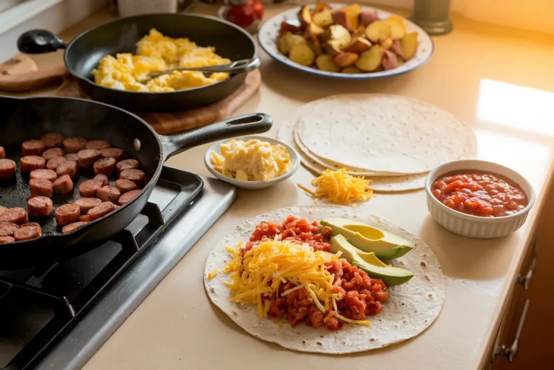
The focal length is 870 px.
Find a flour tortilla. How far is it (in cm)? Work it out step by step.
Pixel: (351, 337)
Opposite edges: (204, 282), (443, 300)
Apparent size = √((443 - 204)² + (300 - 282)²) = 240 px
Real size ≈ 25.9 cm
Distance = focal length × real size / apparent size = 870 × 25.9 / 240 = 93.9 cm
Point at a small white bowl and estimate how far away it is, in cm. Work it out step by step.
Pixel: (471, 221)
Opposite edges: (427, 195), (528, 212)
Apparent size = √((528 - 427)² + (212 - 195)²) = 102 px
Real size ≈ 12.0 cm
Distance = focal length × real size / apparent size = 870 × 12.0 / 102 = 102.4 cm
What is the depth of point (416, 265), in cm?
98.7
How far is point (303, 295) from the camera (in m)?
0.922
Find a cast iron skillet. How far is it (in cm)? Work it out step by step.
Pixel: (125, 43)
Opposite edges: (19, 48), (253, 56)
Apparent size = √((253 - 19)² + (56 - 48)²) = 234 px
Real size ≈ 35.7 cm
Distance = focal length × real size / apparent size = 870 × 35.7 / 234 = 132.7 cm
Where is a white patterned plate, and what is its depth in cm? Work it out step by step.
Pixel: (292, 18)
Opposite edges: (257, 36), (432, 52)
Apparent size = √((432 - 257)² + (52 - 36)²) = 176 px
Real size ≈ 28.2 cm
Distance = focal length × real size / apparent size = 870 × 28.2 / 176 = 139.4 cm
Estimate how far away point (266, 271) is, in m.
0.932
